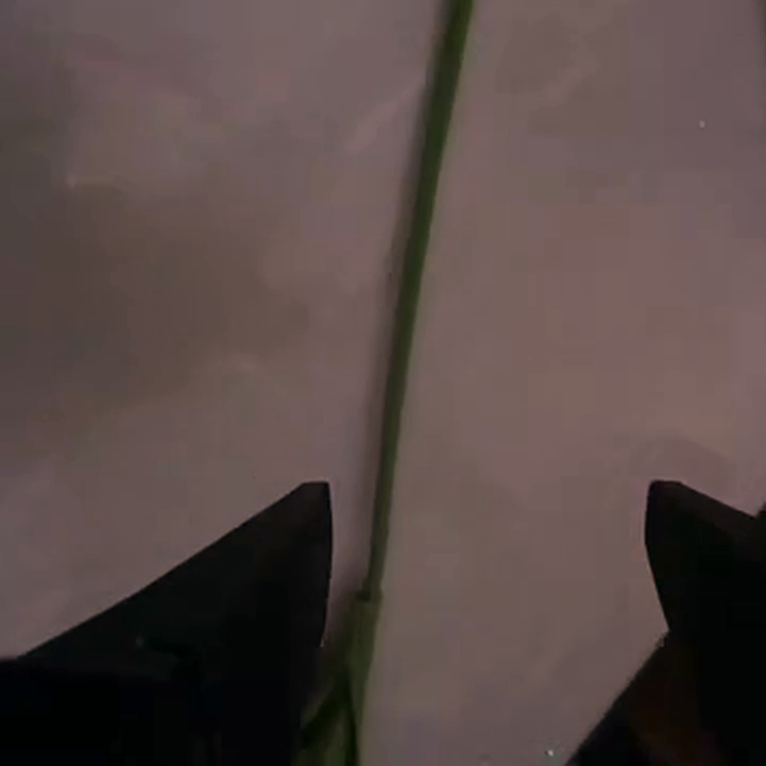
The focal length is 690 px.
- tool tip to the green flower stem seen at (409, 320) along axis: 6.4 cm
